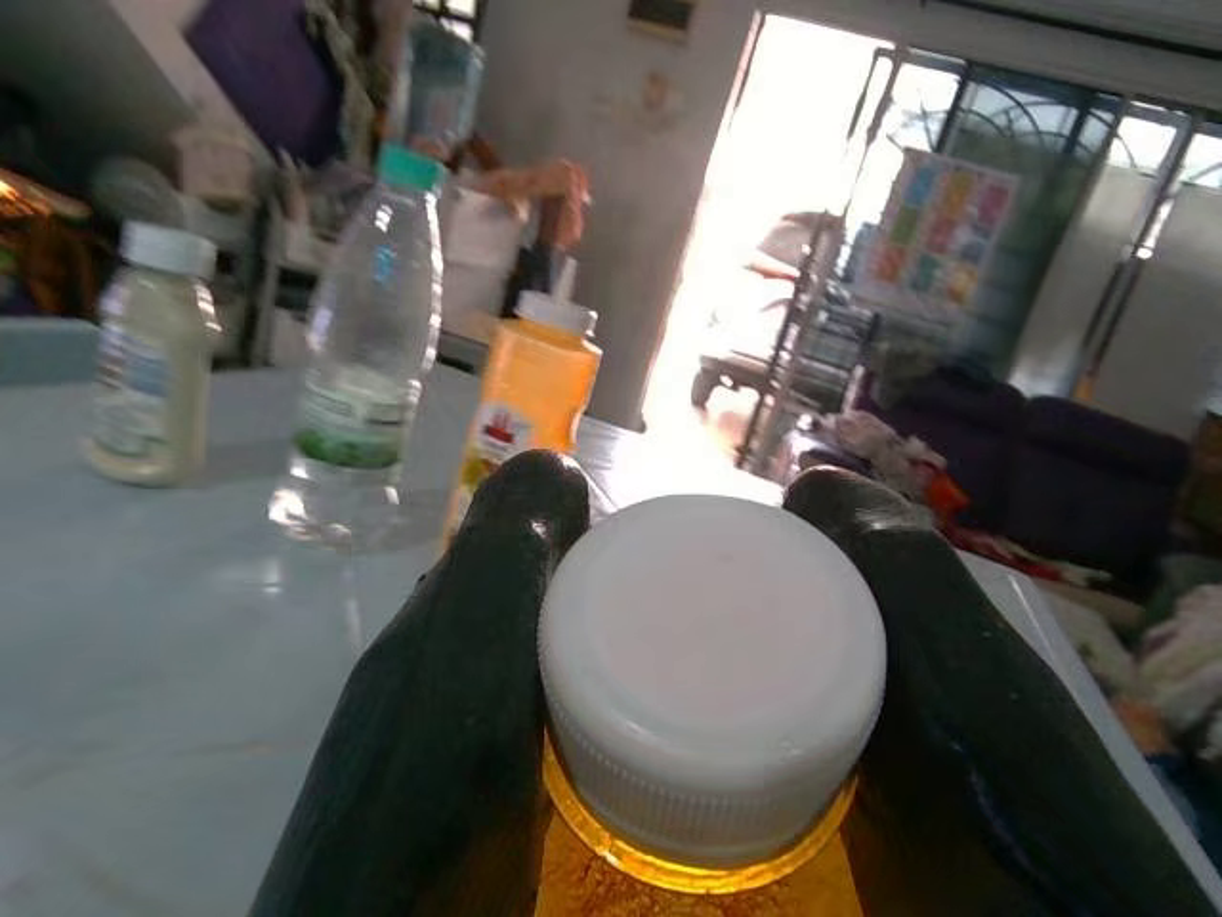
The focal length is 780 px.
Q: Suppose a laser rangefinder on the camera measures both. Which reflection returns sooner, the orange bottle at (x=541, y=371) or the white cap at (x=715, y=648)?
A: the white cap
Q: To make the orange bottle at (x=541, y=371) as far from the camera as the white cap at (x=715, y=648), which way would the orange bottle at (x=541, y=371) need to move, toward the camera or away from the camera?
A: toward the camera
